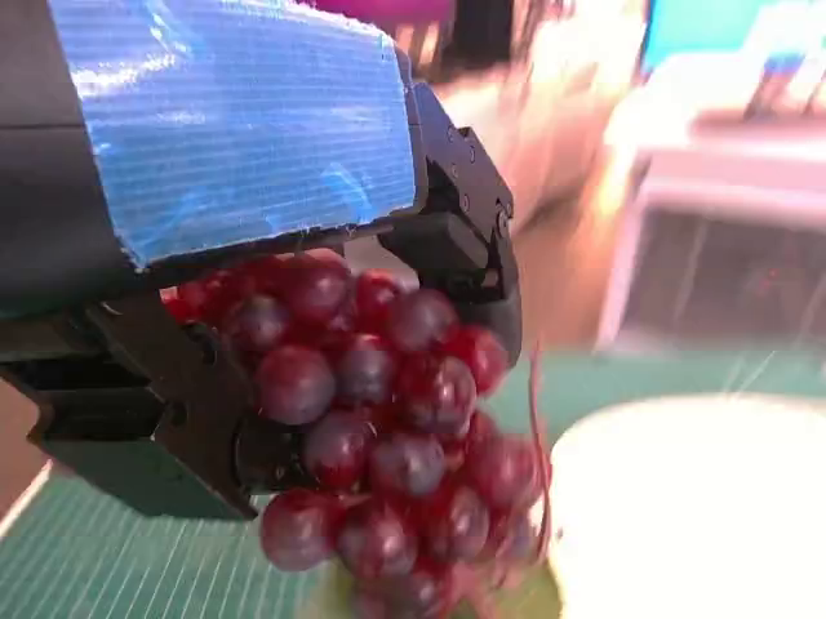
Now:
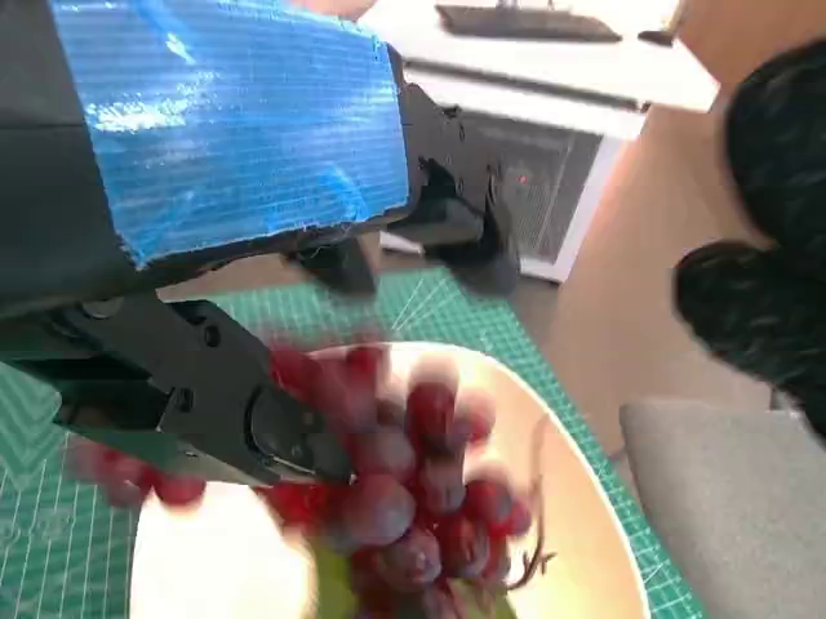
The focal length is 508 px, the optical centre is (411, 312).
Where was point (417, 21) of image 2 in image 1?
[656, 126]
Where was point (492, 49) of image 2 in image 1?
[745, 146]
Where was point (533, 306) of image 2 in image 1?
hidden
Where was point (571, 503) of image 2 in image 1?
out of view
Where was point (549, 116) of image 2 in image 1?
[818, 211]
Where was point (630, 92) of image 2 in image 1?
out of view
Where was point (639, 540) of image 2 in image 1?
out of view
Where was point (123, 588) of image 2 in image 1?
out of view
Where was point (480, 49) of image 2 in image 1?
[731, 147]
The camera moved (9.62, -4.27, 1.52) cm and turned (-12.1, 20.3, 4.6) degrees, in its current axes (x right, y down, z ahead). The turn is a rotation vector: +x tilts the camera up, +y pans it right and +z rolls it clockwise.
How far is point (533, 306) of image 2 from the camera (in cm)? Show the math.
Same point in image 1: hidden, so can't triangulate
Depth by eye ~ 180.9 cm
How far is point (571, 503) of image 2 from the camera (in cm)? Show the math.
Same point in image 1: out of view, so can't triangulate
Depth by eye ~ 29.1 cm
